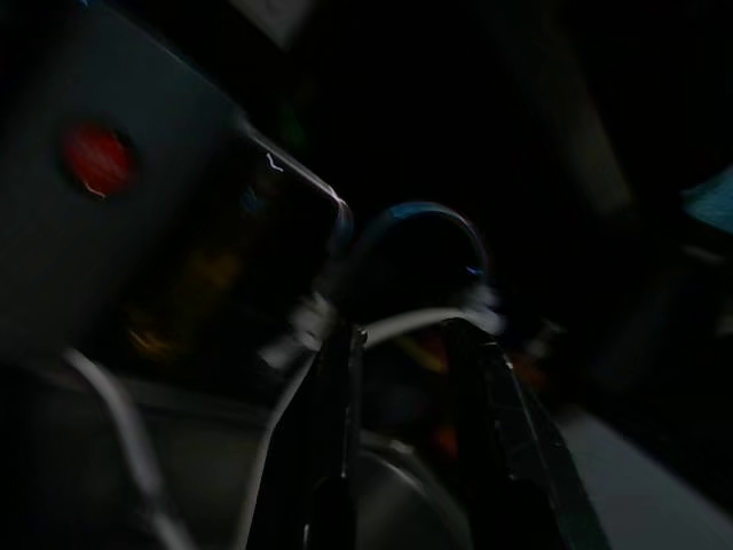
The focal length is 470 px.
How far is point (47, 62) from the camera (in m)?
0.269
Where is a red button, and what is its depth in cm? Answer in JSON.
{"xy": [97, 160], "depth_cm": 29.3}
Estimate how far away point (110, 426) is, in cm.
40.7
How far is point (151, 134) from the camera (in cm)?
30.5
